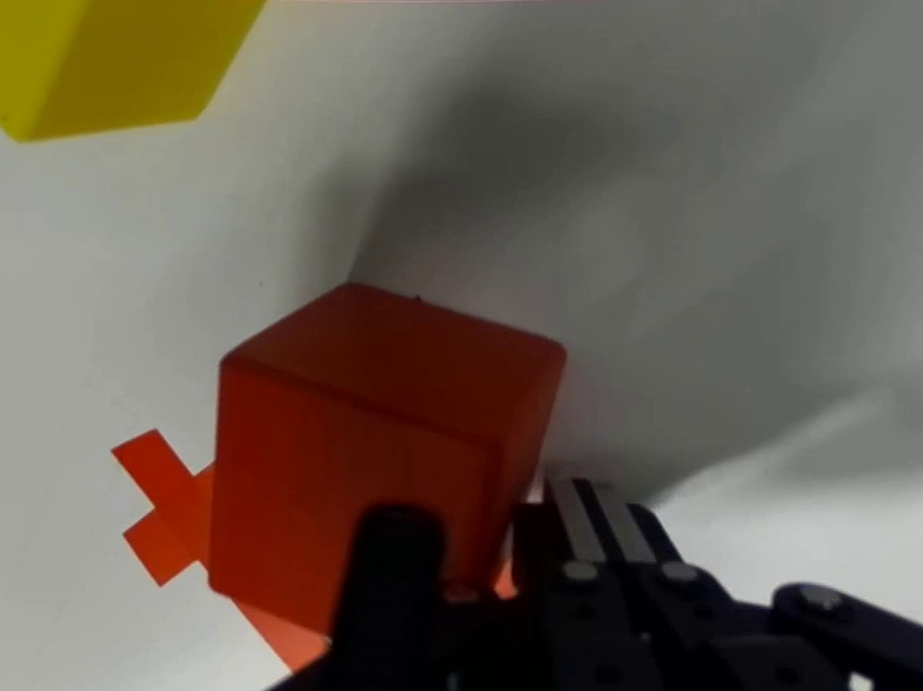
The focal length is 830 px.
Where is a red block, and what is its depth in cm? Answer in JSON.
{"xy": [385, 391], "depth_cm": 13.1}
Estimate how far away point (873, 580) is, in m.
0.162
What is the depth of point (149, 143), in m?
0.180
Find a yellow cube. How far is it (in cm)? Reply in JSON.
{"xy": [68, 64], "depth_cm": 12.5}
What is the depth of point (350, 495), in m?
0.134
